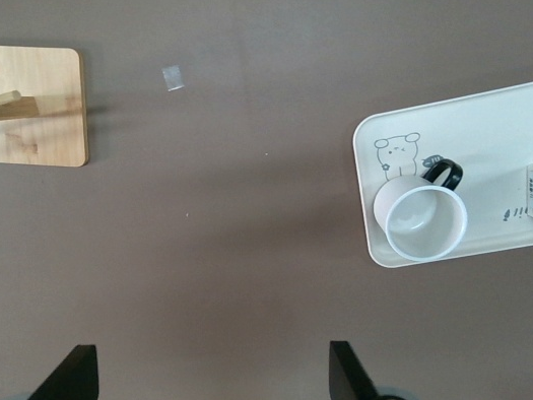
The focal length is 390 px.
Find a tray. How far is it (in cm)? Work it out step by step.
Location: (497, 132)
Endpoints: (454, 99), (480, 253)
Size in the image = √((480 - 454)² + (253 - 99)²) = 156 px
Physical size ≈ 21.7 cm
Distance = focal length × physical size / size in the image = 390 × 21.7 / 156 = 54.2 cm
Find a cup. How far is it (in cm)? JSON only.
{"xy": [421, 214], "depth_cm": 54.6}
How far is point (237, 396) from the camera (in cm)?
65.0
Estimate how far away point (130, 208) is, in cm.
57.9
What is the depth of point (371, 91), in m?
0.510
